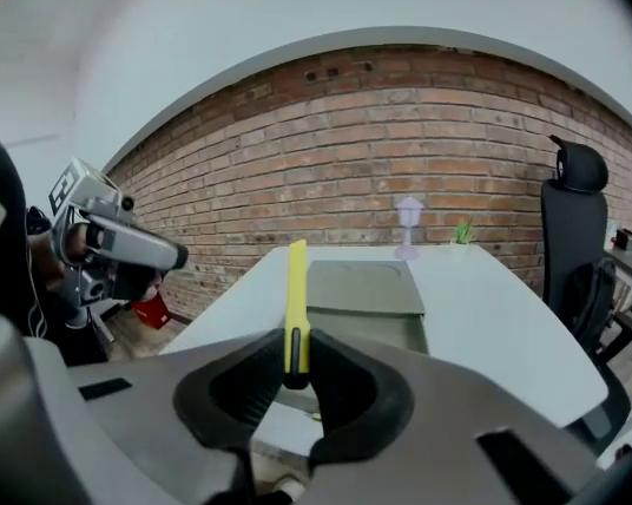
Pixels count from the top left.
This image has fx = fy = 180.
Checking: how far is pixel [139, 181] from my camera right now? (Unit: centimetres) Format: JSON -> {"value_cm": 78.3}
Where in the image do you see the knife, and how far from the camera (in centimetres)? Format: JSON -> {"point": [296, 293], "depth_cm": 12.0}
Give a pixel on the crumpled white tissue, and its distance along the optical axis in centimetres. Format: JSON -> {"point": null, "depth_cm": null}
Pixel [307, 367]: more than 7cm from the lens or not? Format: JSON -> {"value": true}
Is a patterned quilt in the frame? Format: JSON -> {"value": false}
